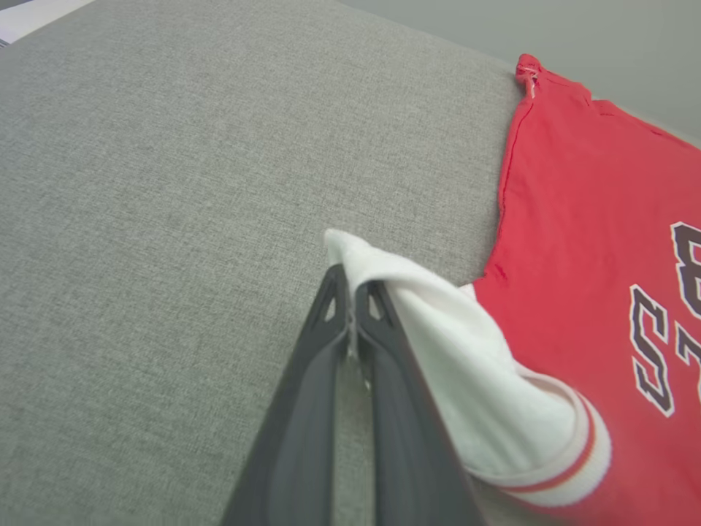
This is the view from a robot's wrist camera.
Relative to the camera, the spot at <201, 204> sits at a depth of 17.9cm.
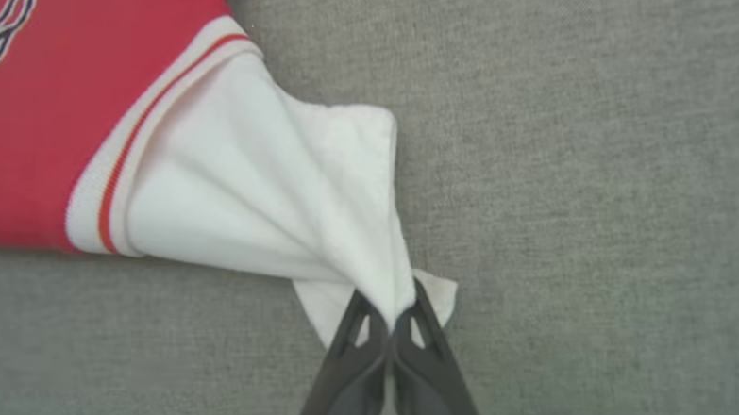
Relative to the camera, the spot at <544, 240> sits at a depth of 12.3cm.
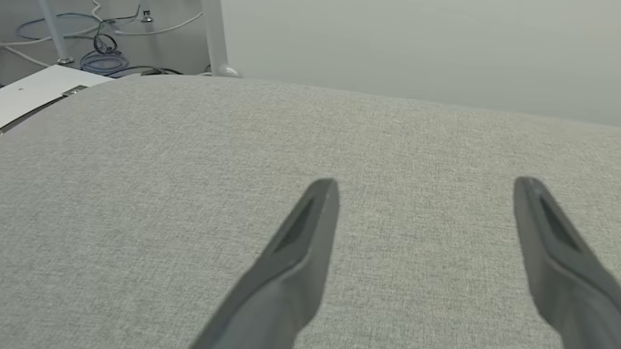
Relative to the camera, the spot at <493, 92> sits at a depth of 62.5cm.
